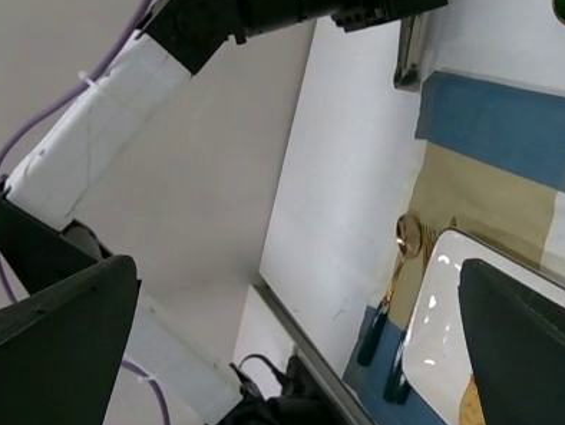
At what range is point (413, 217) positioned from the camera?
566 mm

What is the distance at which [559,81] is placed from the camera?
1.400 ft

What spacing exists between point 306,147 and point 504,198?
1.345 feet

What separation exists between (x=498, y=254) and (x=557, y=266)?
0.04 m

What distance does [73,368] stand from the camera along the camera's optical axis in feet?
0.38

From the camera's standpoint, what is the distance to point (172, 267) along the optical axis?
900mm

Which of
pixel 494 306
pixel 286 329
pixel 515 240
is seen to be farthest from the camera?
pixel 286 329

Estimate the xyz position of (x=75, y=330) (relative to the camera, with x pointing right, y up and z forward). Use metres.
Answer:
(-0.042, -0.024, 0.117)

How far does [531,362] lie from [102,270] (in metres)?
0.09

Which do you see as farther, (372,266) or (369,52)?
(369,52)

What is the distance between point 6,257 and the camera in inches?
18.57

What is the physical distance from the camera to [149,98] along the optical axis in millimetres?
480

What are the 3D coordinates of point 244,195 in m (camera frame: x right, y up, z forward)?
(-0.059, 0.026, 0.902)

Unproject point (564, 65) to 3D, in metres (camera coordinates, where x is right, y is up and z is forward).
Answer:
(0.222, 0.115, 0.424)

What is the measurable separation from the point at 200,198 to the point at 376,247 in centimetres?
34.1

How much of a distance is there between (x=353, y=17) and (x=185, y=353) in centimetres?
37.4

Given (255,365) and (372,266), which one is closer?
(372,266)

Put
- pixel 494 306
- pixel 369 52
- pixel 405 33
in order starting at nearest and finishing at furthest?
pixel 494 306 → pixel 405 33 → pixel 369 52

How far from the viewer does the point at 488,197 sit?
472 millimetres

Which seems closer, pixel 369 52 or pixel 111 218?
pixel 369 52

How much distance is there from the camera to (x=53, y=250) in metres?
0.48

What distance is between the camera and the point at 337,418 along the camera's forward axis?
2.179 feet

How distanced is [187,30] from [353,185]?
306mm
